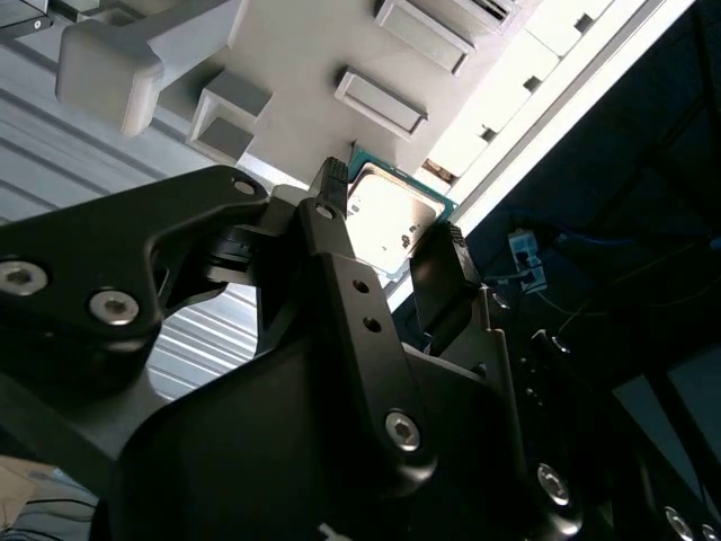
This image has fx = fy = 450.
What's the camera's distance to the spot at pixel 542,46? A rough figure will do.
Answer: Roughly 26cm
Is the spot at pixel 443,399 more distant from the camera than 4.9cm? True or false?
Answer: True
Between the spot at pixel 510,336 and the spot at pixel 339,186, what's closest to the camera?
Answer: The spot at pixel 510,336
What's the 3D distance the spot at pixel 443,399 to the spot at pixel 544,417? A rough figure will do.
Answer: Roughly 2cm
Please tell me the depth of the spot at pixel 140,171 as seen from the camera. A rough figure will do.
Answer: Roughly 34cm
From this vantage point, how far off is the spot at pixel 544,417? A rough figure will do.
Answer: Roughly 9cm
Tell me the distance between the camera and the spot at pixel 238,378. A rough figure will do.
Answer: Roughly 7cm
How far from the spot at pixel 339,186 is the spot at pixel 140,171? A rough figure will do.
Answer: Roughly 26cm
